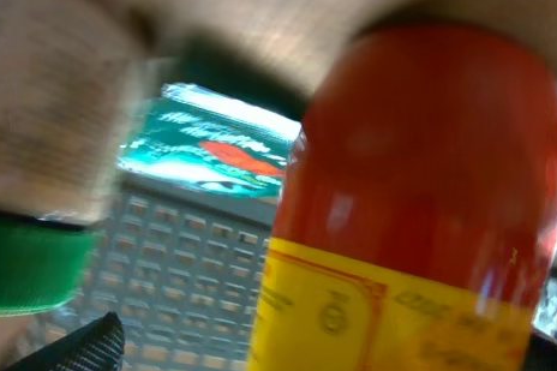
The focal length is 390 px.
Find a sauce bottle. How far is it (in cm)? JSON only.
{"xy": [408, 258], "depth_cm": 6.9}
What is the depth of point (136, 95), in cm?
12.4
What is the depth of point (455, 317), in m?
0.07
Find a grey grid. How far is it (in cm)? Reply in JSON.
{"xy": [177, 264], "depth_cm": 48.0}
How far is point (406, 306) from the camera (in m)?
0.07
